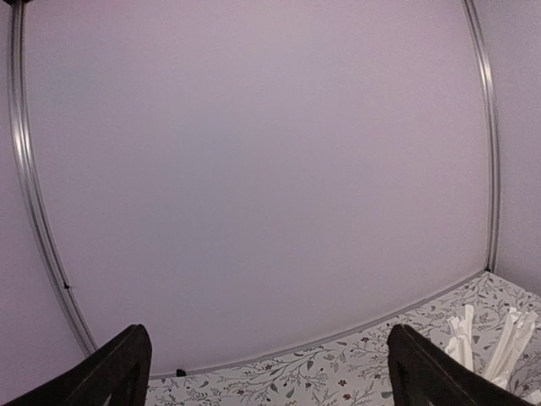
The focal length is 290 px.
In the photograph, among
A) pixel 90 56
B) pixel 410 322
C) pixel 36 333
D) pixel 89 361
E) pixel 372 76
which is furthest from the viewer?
pixel 410 322

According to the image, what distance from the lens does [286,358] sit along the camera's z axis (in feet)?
1.98

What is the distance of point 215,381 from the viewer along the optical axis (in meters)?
0.55

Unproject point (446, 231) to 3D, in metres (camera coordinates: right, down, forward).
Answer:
(0.498, 0.090, 0.695)

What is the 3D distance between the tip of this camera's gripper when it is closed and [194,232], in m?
0.49

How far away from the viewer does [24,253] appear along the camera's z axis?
1.381ft

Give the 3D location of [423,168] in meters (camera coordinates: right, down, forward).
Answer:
(0.386, -0.075, 0.646)

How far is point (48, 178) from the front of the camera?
1.587 ft

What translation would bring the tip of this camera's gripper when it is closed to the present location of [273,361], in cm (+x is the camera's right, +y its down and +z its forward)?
(1.2, 32.5, 50.4)

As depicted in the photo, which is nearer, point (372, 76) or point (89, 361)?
point (89, 361)

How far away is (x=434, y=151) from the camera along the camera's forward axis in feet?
2.12

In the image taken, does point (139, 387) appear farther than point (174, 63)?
No

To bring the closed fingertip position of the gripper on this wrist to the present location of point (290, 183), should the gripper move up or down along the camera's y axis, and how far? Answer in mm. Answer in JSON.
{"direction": "up", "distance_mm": 82}

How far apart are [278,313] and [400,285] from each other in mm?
334

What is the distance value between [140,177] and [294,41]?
0.42 meters

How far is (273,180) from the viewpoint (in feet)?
1.90

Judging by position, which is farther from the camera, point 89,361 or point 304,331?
point 304,331

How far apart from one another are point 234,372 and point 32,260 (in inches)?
19.84

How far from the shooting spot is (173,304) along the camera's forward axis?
1.893 ft

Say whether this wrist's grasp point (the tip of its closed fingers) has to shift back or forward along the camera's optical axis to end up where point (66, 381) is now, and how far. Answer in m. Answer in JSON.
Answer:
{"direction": "back", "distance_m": 0.042}

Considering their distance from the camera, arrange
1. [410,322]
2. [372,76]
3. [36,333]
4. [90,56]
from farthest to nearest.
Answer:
[410,322], [372,76], [90,56], [36,333]

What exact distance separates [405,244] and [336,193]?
0.25m

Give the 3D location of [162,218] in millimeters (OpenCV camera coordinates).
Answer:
(-209, 39, 546)

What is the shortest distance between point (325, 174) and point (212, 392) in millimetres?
531

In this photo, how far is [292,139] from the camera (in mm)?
572

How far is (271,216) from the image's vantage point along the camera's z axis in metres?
0.59

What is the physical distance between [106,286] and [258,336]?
0.36 m
